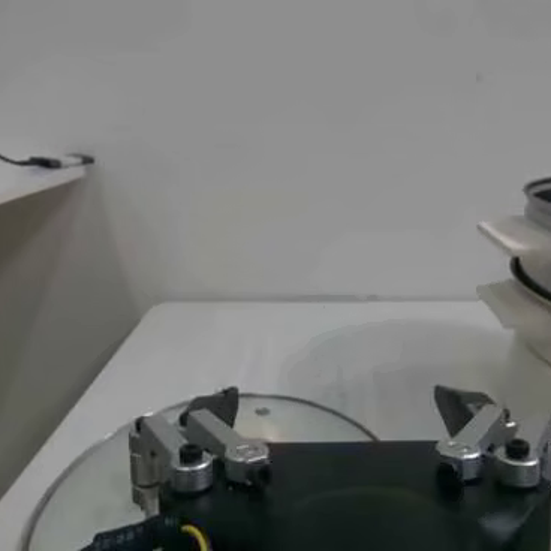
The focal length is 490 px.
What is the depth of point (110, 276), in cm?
76.6
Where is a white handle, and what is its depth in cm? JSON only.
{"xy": [523, 316], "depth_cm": 38.8}
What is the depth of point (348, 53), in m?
0.650
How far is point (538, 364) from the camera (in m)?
0.406
